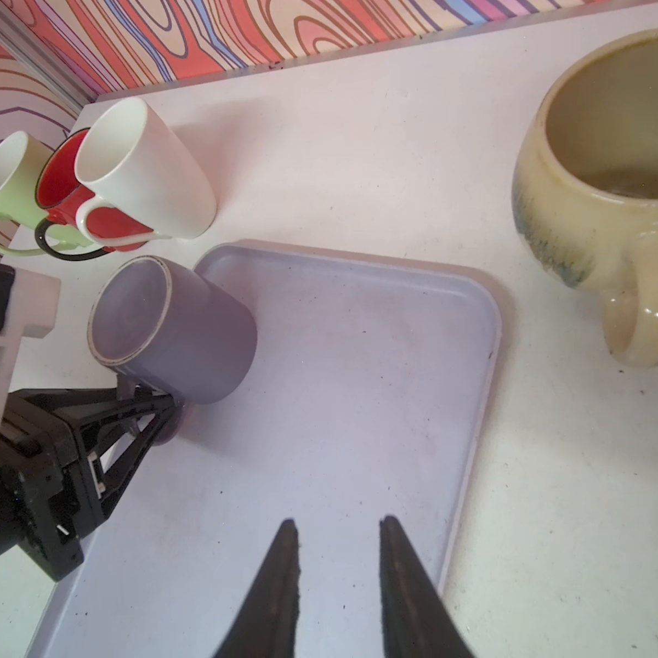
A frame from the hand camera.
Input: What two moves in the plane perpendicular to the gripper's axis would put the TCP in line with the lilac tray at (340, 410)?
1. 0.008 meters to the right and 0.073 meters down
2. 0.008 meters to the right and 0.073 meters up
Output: 1
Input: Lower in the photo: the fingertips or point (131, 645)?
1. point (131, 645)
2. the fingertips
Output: 1
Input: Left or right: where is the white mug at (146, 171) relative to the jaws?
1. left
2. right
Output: 1
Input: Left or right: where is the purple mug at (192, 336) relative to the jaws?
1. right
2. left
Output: 2
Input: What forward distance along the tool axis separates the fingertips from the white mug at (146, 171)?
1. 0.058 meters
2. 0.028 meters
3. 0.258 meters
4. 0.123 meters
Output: 3
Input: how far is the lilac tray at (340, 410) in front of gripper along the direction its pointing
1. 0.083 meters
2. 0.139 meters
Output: 2
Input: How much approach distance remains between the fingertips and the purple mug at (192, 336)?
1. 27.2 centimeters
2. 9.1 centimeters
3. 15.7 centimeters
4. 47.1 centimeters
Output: 3
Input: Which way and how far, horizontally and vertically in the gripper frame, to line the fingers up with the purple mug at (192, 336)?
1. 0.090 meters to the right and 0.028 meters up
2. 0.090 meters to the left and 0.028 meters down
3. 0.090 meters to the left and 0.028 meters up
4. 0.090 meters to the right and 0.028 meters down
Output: 2
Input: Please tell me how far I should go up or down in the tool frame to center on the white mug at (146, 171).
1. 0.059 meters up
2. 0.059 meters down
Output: 1
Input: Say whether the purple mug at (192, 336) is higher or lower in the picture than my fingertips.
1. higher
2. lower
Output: 1
